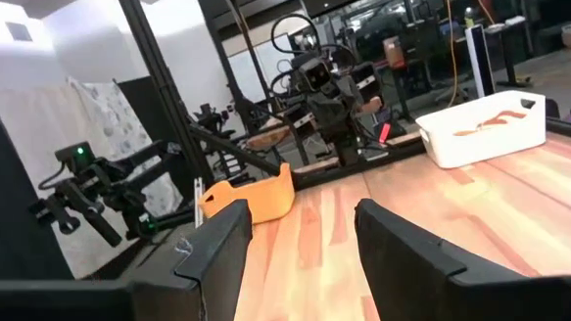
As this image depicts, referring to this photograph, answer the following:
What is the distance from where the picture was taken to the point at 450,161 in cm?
59.8

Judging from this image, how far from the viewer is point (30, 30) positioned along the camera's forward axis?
321.3 centimetres

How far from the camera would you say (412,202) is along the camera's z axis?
536 millimetres

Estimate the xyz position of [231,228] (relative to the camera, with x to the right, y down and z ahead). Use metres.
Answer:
(-0.014, 0.017, 0.080)

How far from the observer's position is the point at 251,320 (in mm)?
395

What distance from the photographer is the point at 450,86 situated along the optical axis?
383.2 cm

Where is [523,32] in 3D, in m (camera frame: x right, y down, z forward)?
(2.861, -1.536, 3.873)

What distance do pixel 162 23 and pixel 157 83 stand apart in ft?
11.97

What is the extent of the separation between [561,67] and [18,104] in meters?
5.38

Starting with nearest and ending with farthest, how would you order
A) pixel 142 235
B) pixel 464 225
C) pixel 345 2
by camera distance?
pixel 464 225 < pixel 142 235 < pixel 345 2

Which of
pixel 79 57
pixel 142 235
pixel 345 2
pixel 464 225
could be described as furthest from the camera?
pixel 345 2

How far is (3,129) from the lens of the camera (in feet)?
7.52

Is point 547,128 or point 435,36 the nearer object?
point 547,128

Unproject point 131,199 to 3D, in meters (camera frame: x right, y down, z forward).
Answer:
(-0.408, 0.103, 0.830)

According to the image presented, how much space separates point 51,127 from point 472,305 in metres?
3.33

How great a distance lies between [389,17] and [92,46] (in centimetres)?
351.2

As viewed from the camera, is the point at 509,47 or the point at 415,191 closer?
the point at 415,191

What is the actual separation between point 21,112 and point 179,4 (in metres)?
2.19

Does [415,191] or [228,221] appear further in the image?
[415,191]

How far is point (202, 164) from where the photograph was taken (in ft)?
2.61

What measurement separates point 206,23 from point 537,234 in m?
4.03

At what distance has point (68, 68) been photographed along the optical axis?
3485 millimetres

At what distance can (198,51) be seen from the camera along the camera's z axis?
12.667ft
